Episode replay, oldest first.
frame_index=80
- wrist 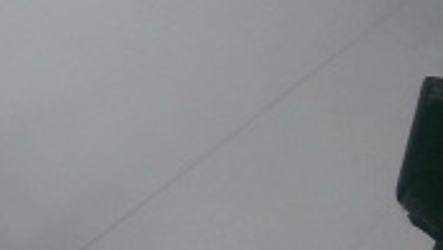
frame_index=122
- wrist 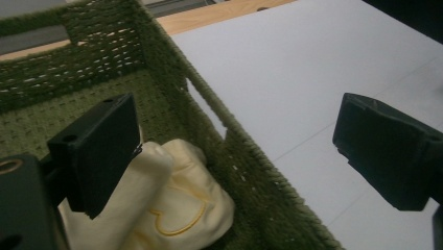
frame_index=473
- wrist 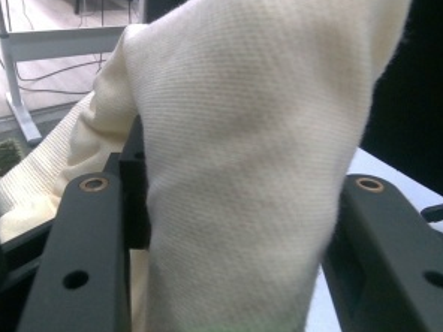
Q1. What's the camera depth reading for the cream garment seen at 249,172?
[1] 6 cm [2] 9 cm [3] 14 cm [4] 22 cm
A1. [1]

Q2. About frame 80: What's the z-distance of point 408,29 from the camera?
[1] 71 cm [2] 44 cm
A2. [2]

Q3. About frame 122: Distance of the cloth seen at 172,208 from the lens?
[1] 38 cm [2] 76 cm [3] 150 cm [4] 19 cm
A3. [4]

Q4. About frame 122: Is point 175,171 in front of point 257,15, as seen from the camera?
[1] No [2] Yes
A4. [2]

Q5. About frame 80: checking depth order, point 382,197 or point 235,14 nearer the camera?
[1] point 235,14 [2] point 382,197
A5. [2]

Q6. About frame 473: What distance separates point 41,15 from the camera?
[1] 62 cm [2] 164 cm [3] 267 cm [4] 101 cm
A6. [3]

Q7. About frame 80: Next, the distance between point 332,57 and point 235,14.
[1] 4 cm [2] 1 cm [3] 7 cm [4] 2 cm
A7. [3]

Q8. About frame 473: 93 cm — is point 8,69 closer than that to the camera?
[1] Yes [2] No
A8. [2]

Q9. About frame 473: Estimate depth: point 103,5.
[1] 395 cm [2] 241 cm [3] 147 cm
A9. [2]

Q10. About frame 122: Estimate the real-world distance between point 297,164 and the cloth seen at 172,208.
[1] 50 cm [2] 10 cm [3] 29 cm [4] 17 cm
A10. [4]

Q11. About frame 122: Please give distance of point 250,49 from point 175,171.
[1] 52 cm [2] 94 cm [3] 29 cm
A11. [3]

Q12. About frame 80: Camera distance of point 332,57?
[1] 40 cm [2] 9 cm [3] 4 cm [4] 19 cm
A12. [1]

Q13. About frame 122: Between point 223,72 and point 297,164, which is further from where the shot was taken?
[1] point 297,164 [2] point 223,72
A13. [2]

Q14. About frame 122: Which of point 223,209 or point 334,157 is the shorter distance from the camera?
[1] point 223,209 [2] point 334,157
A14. [1]

